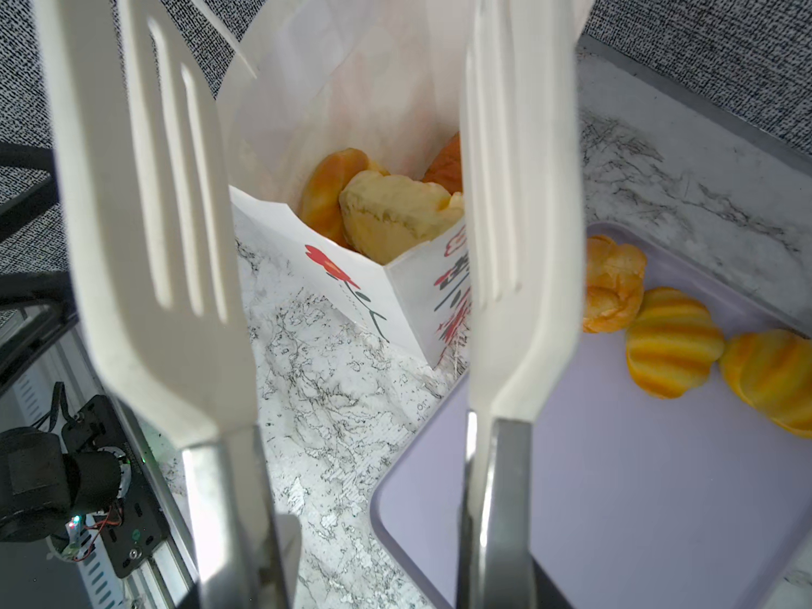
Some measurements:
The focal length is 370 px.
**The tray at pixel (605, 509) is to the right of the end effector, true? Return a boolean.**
true

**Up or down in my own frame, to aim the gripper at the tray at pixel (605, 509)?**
down

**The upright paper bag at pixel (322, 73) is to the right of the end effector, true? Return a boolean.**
false

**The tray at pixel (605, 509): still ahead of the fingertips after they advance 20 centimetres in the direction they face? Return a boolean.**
false

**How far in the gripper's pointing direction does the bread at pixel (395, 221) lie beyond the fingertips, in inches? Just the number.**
6.8

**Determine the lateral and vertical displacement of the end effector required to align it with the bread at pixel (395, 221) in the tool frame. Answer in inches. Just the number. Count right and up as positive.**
[0.3, 1.4]

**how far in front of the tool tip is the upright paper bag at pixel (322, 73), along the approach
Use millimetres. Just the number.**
205

